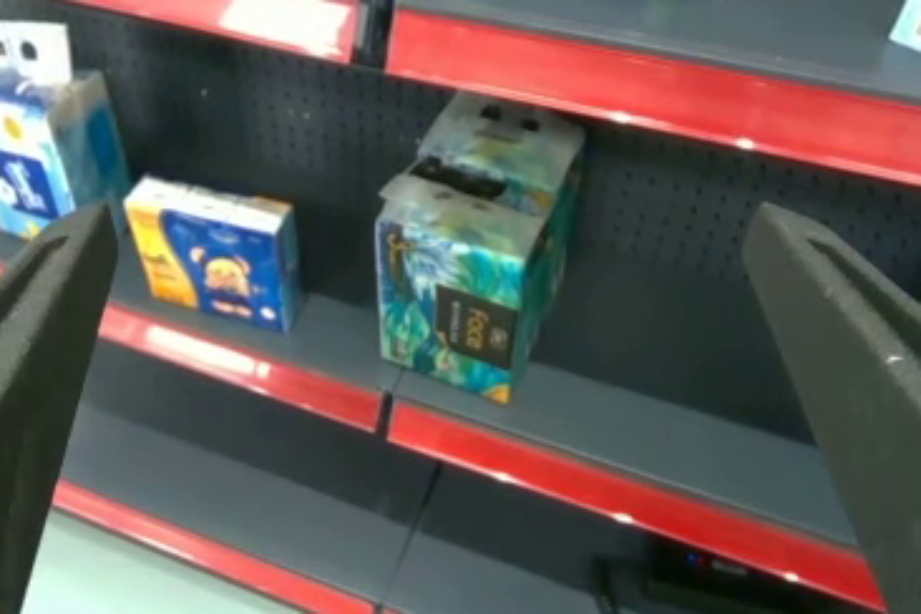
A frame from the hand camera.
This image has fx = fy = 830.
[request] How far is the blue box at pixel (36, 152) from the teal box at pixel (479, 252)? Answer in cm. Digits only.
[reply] 43.9
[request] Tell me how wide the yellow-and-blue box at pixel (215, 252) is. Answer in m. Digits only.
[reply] 0.159
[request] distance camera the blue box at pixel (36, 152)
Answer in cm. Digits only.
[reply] 78.5
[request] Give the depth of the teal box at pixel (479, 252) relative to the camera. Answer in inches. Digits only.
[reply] 25.4
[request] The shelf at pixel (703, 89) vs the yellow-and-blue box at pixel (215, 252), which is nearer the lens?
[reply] shelf
